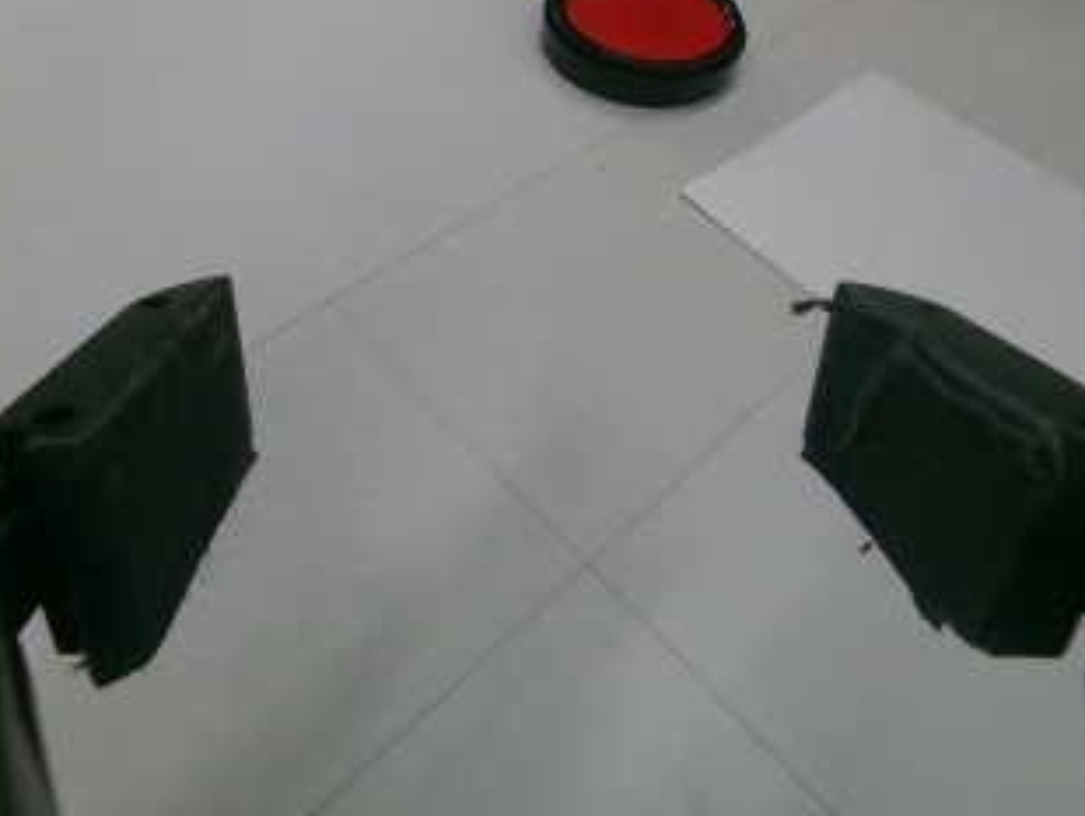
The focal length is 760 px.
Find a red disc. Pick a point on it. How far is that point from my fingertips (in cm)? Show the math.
Where the fingertips would meet: at (513, 363), depth ≈ 10.8 cm
Red disc: at (645, 19), depth ≈ 25.5 cm
Ahead = object depth − fingertip depth = 25.5 − 10.8 = 14.7 cm
Right of the fingertips ≈ 5.1 cm
Down from the fingertips ≈ -12.3 cm
Straight-line distance = √(ahead² + right² + down²) = √(14.7² + 5.1² + (-12.3)²) = 19.8 cm
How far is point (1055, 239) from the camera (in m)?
0.227
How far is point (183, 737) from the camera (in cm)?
13.7
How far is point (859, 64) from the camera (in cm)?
27.2
